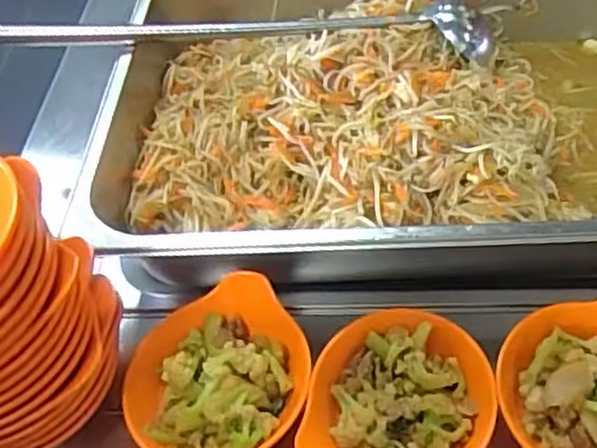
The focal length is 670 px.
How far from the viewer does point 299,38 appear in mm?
561

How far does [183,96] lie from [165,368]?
0.796 feet

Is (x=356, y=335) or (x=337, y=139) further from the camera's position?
(x=337, y=139)

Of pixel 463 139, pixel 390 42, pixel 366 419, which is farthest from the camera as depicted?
pixel 390 42

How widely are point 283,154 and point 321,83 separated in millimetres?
70

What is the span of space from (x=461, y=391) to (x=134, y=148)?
32.2 cm

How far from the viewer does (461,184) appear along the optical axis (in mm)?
479

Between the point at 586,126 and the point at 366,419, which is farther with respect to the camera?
the point at 586,126

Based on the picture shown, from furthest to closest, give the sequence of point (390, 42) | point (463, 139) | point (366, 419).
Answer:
point (390, 42) > point (463, 139) > point (366, 419)

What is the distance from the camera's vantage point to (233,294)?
48.8 centimetres

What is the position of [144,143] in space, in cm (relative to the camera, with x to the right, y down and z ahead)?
(-12.1, -6.5, 55.9)

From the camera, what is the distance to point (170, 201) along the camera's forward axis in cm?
52.6

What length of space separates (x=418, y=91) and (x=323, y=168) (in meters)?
0.098

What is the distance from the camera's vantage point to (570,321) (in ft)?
1.471

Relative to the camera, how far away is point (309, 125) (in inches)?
20.62

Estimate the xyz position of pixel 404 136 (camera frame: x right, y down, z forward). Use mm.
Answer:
(80, -66, 499)

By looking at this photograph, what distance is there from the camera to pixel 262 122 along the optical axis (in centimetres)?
55.0

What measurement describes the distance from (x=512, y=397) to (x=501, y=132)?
19.1 cm

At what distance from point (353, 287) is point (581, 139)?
0.809ft

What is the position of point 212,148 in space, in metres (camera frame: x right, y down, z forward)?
(-0.067, -0.060, 0.549)

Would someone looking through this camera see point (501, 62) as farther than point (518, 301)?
Yes

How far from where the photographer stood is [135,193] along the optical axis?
52.9 cm

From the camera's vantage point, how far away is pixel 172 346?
485 mm
